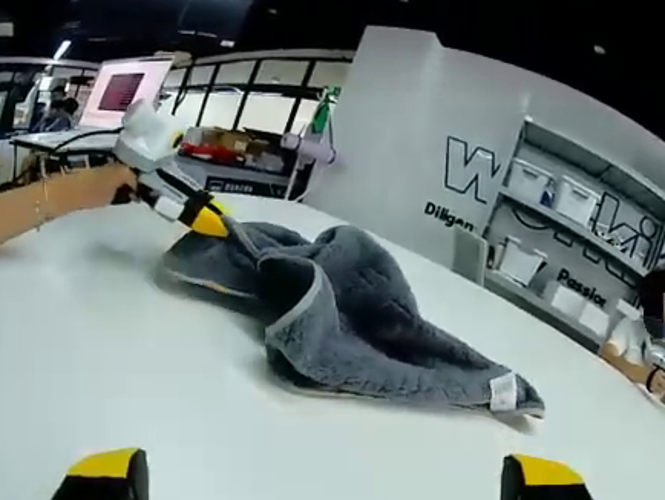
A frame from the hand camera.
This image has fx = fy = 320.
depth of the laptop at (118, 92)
68.7 cm
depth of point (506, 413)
29.4 cm
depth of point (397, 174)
277.1 cm
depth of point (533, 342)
62.7 cm
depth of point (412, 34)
251.7 cm
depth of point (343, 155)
293.5 cm
